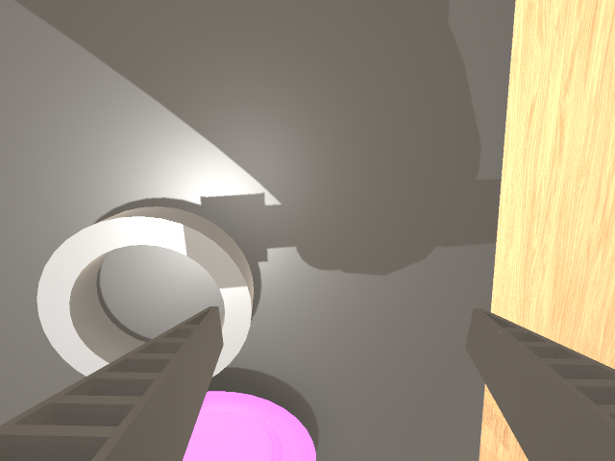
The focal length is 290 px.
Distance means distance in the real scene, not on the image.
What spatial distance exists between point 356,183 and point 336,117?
0.039m

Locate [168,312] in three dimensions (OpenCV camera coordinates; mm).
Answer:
(-86, 51, 178)

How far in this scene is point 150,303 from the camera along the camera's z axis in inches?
6.88

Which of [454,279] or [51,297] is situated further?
[454,279]

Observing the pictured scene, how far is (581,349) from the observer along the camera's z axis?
1457 mm

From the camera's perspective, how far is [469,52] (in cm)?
15.9

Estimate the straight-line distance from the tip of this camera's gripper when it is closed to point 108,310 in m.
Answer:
0.148

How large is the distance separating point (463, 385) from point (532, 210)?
50.53 inches

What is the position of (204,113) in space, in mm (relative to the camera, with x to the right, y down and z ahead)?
(-54, -61, 150)

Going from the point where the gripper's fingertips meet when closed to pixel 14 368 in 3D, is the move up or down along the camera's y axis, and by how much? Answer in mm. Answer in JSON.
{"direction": "down", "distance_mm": 47}

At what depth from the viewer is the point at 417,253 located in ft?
0.621

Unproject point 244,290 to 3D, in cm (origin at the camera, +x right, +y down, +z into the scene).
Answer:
(-3.4, 3.2, 15.4)

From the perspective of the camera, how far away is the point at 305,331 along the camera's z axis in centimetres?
19.5

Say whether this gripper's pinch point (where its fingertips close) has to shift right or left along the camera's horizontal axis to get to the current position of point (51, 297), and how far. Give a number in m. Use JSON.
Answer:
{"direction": "left", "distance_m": 0.140}

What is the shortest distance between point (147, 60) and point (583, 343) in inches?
81.43

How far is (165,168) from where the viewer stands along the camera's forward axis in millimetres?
155

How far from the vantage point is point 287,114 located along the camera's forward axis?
0.156 m

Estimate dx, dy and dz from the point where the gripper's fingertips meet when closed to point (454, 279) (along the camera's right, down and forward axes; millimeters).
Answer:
(87, -3, 89)

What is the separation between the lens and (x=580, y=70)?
1061 millimetres

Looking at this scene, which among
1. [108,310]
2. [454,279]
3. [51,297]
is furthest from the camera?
[454,279]

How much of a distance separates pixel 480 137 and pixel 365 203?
0.079 meters

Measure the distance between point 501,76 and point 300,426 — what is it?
0.250 meters

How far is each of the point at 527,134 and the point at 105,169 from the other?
1383 mm

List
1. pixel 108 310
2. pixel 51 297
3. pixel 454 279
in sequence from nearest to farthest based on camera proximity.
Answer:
pixel 51 297 → pixel 108 310 → pixel 454 279

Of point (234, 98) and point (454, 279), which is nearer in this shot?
point (234, 98)

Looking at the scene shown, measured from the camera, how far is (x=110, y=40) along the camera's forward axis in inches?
5.37

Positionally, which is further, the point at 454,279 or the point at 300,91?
the point at 454,279
